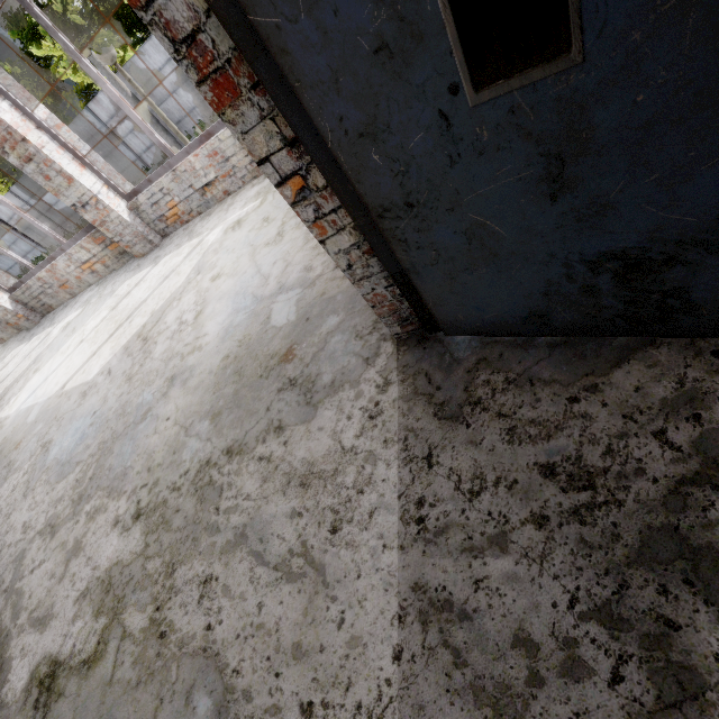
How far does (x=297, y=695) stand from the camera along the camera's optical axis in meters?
1.41

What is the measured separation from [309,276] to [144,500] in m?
2.10

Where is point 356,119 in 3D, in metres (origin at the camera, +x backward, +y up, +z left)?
(-1.07, 0.71, 0.01)

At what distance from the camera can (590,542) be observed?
3.92 ft

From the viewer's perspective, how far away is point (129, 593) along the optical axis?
2.18 metres

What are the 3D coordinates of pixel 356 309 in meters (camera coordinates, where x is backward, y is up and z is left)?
(-2.47, 0.34, 0.02)

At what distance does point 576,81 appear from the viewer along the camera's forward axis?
0.81 meters

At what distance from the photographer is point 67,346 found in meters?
5.86

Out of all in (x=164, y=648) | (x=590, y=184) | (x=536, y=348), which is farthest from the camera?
(x=164, y=648)

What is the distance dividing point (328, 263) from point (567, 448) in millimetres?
2239

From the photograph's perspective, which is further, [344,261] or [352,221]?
[344,261]

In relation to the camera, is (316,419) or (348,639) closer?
(348,639)

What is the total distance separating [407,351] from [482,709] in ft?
4.82

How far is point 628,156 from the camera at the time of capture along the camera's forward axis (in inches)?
35.6

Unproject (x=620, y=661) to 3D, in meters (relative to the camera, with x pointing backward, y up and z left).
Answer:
(-1.02, -0.86, -0.74)

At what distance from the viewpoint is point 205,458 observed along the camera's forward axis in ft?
8.14

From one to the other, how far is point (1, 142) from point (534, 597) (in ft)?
24.8

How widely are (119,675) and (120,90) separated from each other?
72.8ft

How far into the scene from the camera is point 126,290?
580 cm

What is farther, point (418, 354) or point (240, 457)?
point (240, 457)

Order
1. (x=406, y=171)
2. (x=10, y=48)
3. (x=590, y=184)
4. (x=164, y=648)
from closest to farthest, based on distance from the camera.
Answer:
(x=590, y=184)
(x=406, y=171)
(x=164, y=648)
(x=10, y=48)

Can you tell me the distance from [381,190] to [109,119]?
24.5 m

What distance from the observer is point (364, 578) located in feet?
4.96
